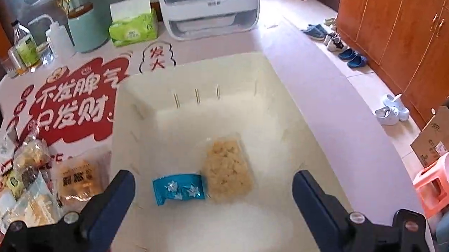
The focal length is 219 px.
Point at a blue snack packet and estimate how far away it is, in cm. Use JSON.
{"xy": [179, 188], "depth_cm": 26.7}
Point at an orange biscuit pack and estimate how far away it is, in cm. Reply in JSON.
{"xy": [78, 180], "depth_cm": 25.8}
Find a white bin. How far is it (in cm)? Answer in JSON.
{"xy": [192, 77], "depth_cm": 35.2}
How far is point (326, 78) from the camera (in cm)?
42.6
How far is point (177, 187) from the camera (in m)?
0.266
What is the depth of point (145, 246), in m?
0.231
